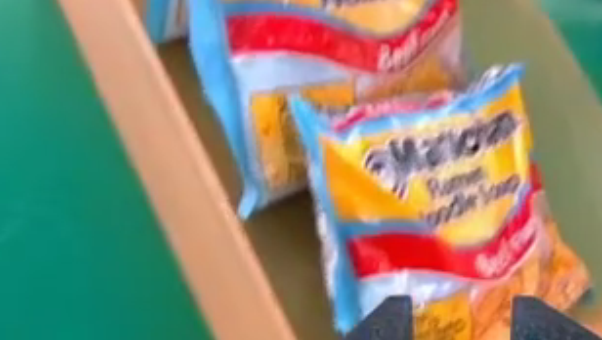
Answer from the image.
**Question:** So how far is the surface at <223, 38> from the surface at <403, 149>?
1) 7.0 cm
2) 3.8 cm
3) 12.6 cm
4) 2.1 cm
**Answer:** 1) 7.0 cm

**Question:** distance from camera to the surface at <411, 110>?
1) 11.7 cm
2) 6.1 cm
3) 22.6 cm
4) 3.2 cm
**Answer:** 3) 22.6 cm

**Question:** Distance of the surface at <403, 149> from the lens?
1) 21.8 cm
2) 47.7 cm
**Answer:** 1) 21.8 cm

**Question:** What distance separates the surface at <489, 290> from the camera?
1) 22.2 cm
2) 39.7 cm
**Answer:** 1) 22.2 cm

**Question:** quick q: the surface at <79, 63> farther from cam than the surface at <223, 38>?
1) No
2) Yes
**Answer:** 2) Yes

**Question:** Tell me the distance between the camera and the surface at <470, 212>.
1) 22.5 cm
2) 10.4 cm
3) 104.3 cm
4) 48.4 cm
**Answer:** 1) 22.5 cm

